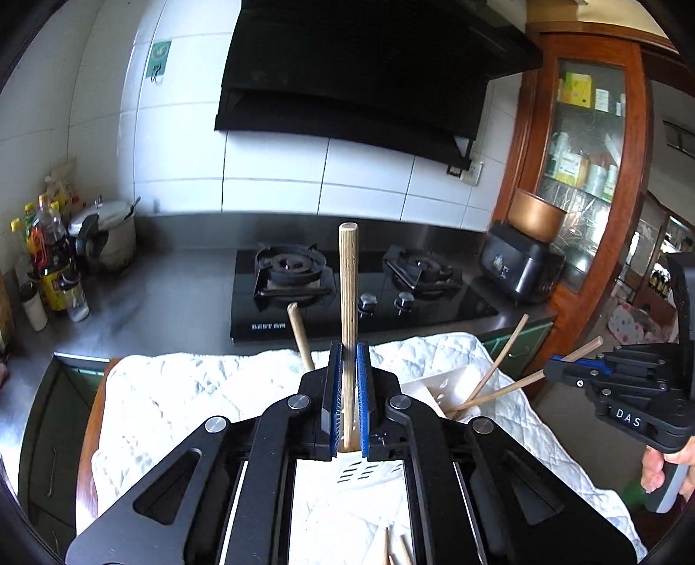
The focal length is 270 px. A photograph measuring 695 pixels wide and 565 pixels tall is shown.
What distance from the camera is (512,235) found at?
812mm

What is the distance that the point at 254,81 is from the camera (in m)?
0.54

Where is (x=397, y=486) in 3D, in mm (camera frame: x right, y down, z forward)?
(60, 263, 267)

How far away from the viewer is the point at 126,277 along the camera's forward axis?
0.56 m

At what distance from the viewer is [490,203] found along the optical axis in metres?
1.13

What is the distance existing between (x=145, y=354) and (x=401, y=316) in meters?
0.59

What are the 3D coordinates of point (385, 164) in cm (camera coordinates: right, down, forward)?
(12.5, -41.6, 89.2)

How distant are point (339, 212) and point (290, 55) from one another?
1.860ft

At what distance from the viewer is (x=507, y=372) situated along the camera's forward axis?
875 millimetres

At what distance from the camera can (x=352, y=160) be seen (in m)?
0.85

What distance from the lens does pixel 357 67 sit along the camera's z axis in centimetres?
60.1

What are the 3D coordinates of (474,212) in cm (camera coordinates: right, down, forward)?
(57.6, -32.1, 112.4)

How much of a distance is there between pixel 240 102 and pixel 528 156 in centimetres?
118.6

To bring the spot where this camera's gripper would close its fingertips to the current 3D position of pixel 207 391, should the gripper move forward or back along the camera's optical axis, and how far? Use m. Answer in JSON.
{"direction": "forward", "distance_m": 0.210}

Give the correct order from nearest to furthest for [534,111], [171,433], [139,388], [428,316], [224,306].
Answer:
[171,433], [139,388], [224,306], [428,316], [534,111]

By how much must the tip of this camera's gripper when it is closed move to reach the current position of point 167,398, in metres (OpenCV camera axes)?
(-0.275, 0.141, 0.174)

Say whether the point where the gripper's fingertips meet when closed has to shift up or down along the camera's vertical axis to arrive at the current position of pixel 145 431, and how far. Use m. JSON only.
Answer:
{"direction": "down", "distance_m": 0.173}

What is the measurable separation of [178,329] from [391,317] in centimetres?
48.9

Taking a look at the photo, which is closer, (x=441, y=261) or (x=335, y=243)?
(x=441, y=261)

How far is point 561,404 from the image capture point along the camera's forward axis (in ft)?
3.50

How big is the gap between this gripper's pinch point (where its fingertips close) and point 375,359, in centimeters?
36.4

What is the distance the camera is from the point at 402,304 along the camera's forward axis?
0.68 metres

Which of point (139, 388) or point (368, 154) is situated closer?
point (139, 388)

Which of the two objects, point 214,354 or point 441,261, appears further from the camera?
point 441,261

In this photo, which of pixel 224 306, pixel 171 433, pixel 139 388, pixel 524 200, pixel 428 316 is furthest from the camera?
pixel 524 200

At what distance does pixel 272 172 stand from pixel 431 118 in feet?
1.85

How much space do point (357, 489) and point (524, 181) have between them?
1298mm
